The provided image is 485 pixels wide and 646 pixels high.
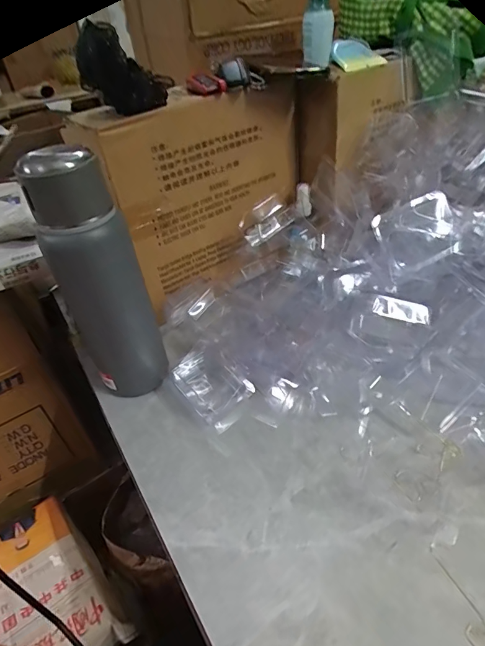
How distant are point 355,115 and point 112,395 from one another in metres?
0.478

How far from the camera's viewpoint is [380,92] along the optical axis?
0.523 m

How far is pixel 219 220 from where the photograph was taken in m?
0.566

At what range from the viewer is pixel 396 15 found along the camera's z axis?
0.526 metres

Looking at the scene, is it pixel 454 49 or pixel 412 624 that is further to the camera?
pixel 454 49

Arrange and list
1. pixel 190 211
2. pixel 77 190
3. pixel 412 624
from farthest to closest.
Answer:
pixel 190 211
pixel 77 190
pixel 412 624

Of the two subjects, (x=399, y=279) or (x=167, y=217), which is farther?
(x=167, y=217)

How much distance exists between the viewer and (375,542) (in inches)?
13.05

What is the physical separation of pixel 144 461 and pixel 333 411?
0.208m

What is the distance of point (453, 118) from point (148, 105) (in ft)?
1.226

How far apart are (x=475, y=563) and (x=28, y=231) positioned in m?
0.564

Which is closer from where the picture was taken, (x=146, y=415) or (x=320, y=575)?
(x=320, y=575)

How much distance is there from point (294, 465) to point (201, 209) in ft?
1.142

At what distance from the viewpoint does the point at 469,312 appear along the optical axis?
0.443 m

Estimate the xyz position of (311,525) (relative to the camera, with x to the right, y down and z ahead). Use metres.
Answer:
(0.060, 0.179, 0.349)

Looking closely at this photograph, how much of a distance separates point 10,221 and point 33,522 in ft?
1.647

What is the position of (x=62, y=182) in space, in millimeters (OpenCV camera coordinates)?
(-160, -125, 353)

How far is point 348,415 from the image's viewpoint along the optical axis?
0.422 meters

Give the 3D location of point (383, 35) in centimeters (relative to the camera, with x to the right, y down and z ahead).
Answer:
(19.3, -39.4, 54.2)

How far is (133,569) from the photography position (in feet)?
2.032

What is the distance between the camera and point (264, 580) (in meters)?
0.321

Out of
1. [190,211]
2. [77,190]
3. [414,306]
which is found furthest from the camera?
[190,211]

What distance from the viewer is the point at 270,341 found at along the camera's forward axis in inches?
19.46
